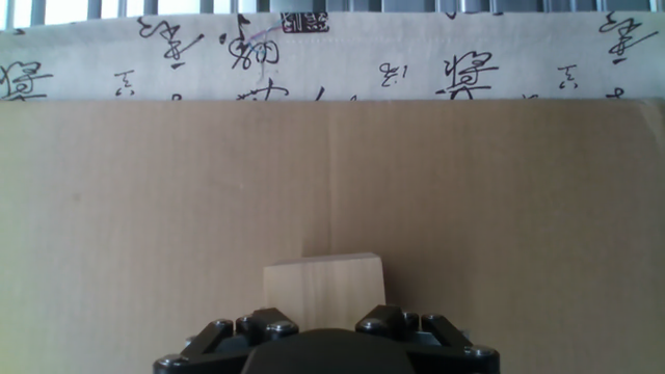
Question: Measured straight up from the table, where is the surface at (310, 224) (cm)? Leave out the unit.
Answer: 0.0

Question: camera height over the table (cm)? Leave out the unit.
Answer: 30.8

